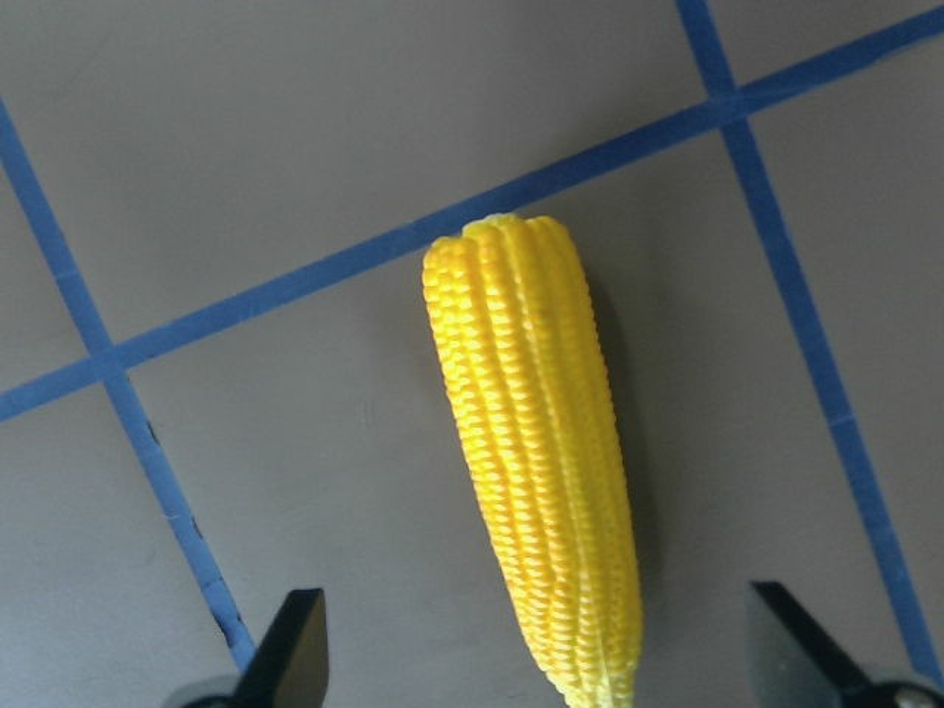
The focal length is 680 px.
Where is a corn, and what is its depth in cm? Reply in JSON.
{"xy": [506, 294], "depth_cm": 20.8}
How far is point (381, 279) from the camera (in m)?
0.247
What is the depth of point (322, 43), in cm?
23.6
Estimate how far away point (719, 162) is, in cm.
23.7
